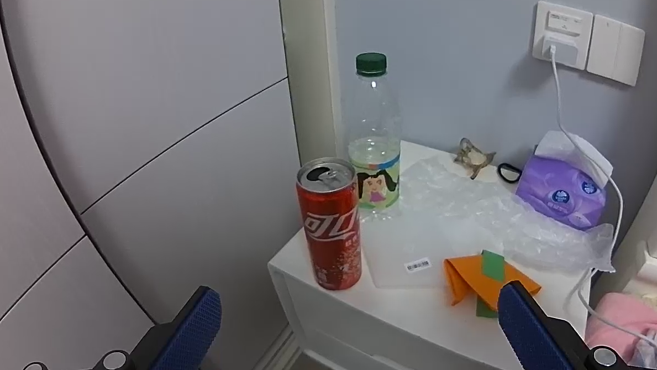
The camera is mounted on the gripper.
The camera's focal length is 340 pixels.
For the red cola can, the width is 53mm.
Of the small figurine and the white nightstand, the lower depth value goes to the white nightstand.
The distance from the nearly empty plastic bottle seen at (374, 142) to the purple tissue pack seen at (563, 195) is 276mm.
From the lens, the red cola can is about 309mm away.
